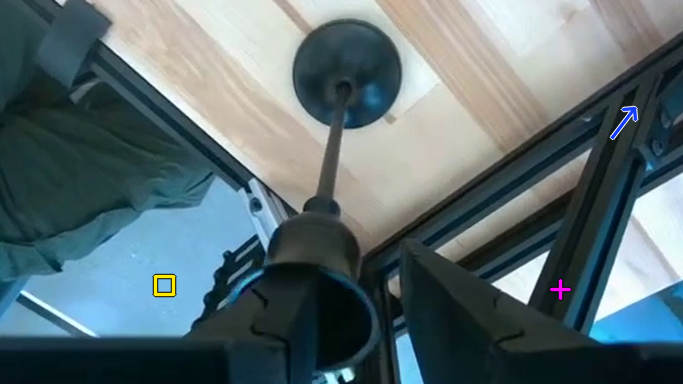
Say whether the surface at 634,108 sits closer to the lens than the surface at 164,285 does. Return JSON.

{"result": true}

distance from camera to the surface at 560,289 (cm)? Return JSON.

{"result_cm": 21}

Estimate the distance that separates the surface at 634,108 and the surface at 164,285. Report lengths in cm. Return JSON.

{"result_cm": 152}

